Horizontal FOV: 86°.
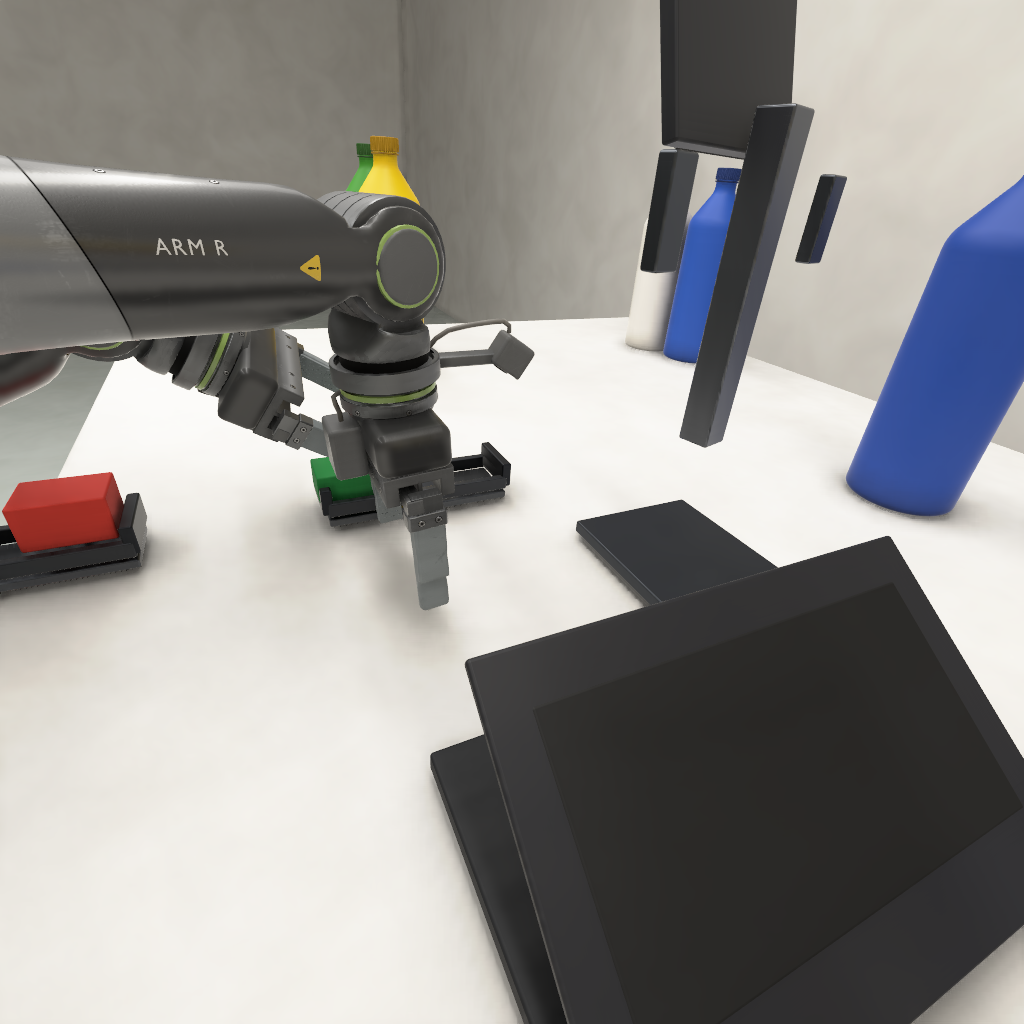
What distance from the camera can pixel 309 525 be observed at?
51.8 cm

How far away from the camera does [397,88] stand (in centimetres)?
546.6

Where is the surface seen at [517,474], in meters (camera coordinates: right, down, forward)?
(0.006, -0.044, 0.637)

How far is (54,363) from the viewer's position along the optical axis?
1.211 feet

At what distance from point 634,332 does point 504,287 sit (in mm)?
3340

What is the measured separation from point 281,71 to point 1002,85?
579.0 centimetres

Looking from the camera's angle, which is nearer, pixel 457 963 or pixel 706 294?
pixel 457 963

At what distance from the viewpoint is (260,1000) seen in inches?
8.66

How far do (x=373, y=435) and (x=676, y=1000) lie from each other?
0.956 feet

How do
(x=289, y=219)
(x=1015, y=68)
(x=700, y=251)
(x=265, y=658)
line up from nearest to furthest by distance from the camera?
(x=289, y=219), (x=265, y=658), (x=700, y=251), (x=1015, y=68)

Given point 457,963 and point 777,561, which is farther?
point 777,561

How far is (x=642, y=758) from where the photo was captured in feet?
0.727

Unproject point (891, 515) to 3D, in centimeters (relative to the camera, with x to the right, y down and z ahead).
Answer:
(42.3, 0.4, 60.6)

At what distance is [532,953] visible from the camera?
22.3cm

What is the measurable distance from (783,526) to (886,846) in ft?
1.242

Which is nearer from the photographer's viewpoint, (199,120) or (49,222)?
(49,222)

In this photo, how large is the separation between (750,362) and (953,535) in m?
0.670

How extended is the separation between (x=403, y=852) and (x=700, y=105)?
0.449 m

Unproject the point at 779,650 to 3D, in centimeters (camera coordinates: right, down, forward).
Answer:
(13.0, 6.7, 26.4)

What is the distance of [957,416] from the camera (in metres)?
0.545

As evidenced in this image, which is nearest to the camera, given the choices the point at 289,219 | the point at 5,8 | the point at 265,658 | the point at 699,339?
the point at 289,219

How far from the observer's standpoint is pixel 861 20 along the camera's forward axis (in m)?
1.682

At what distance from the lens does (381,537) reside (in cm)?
50.8
